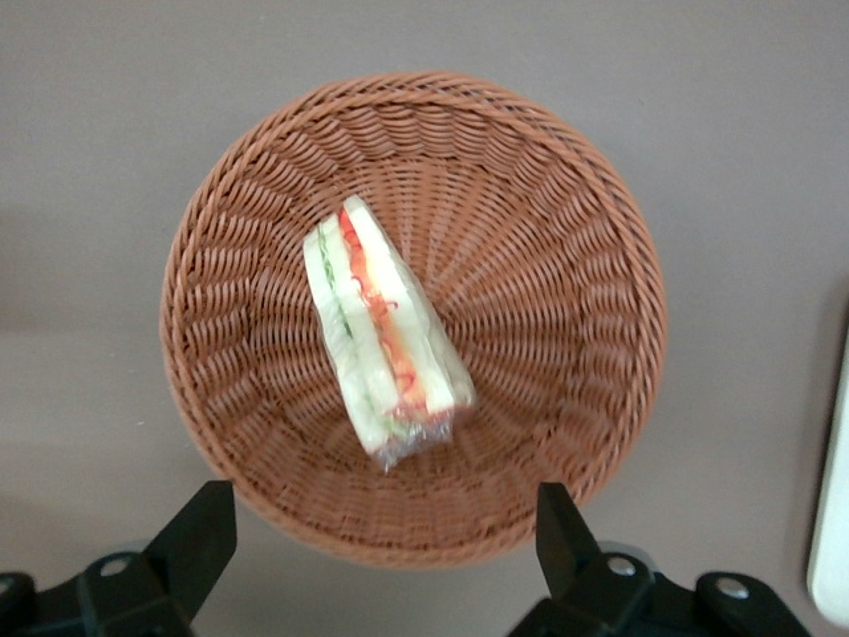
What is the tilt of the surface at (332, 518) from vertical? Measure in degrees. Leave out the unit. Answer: 34
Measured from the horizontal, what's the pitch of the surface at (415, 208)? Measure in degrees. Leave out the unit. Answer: 12
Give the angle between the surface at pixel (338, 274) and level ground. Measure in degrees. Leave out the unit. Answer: 45
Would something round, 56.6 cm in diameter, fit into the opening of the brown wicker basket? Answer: No
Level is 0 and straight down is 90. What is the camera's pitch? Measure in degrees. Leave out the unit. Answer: 80
